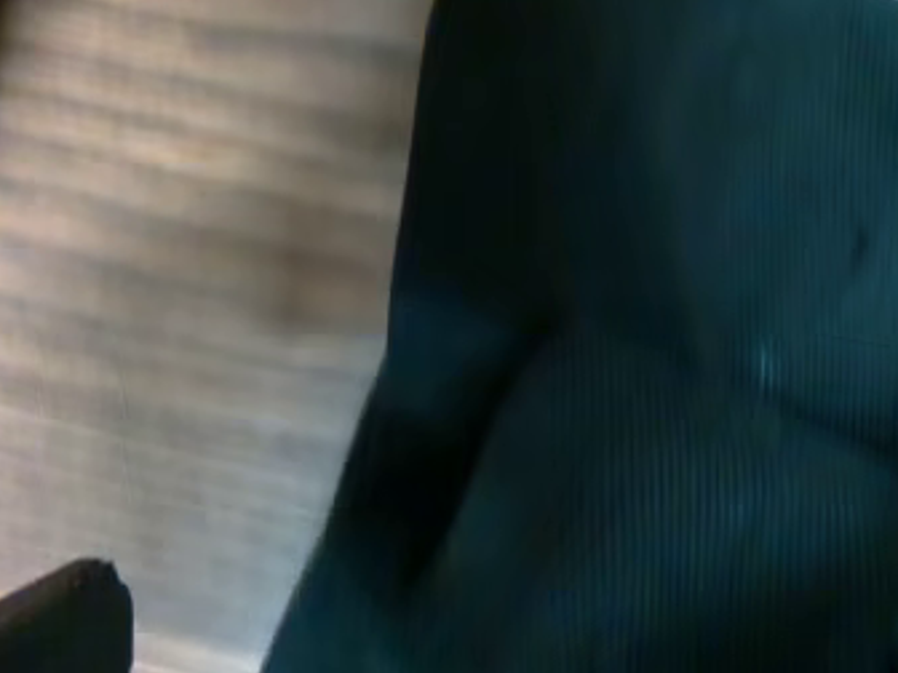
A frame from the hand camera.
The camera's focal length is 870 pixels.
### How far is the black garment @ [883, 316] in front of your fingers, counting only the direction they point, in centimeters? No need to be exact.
The remaining forward travel before the fingers are even with the black garment @ [883, 316] is 3 centimeters.

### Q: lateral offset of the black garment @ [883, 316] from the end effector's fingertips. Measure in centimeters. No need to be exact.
Seen from the wrist camera, the black garment @ [883, 316] is offset from the fingertips by 4 centimeters right.

